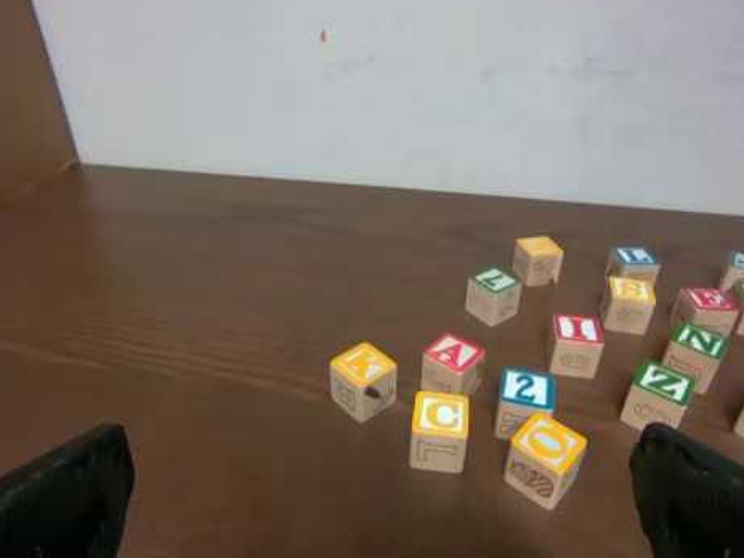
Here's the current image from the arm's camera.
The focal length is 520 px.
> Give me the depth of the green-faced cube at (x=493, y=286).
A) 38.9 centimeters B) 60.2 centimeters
A) 38.9 centimeters
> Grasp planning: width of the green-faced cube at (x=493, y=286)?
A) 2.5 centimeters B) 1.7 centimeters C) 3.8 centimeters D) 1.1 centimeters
C) 3.8 centimeters
